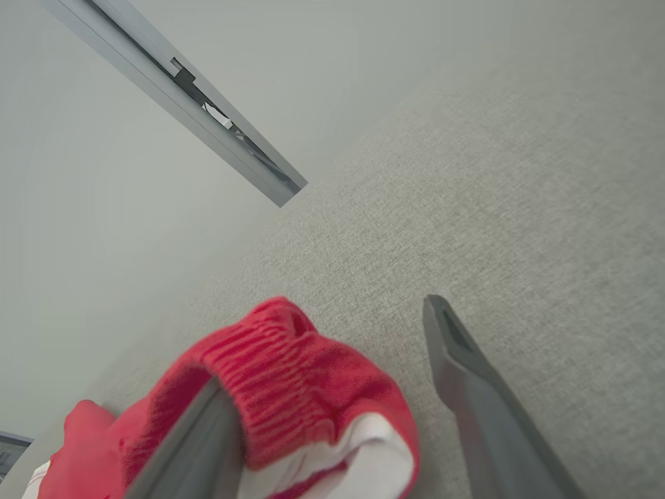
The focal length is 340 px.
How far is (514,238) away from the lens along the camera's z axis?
0.12 m

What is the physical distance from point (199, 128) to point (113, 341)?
1.666 ft

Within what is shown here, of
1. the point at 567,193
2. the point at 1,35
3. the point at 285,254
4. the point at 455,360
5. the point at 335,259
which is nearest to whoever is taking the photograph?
the point at 455,360

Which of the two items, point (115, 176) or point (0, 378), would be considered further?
point (0, 378)

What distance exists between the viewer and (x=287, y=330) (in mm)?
92

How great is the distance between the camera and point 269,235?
0.923 feet

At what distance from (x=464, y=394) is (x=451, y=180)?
0.12 m

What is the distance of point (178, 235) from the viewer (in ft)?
2.06

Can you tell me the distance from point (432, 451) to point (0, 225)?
73.9 cm

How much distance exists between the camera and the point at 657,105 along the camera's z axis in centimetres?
11.9

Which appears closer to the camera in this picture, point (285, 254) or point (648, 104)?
point (648, 104)

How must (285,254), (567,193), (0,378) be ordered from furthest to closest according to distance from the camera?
(0,378) > (285,254) > (567,193)

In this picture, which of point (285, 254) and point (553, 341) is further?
point (285, 254)

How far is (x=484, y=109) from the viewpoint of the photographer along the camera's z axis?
0.19 meters

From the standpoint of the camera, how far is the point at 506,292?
11.4 cm

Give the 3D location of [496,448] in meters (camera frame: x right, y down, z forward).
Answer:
(0.030, 0.036, 0.057)

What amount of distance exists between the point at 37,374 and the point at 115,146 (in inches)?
23.41

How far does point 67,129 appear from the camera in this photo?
50.7cm

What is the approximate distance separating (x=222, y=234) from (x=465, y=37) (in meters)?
0.51

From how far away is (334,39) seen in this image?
49.3 cm

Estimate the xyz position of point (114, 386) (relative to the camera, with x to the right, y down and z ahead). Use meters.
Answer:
(-0.204, 0.128, 0.316)

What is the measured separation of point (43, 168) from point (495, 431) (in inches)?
26.59

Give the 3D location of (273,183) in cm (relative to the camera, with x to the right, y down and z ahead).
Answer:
(-10.3, -11.4, 61.1)
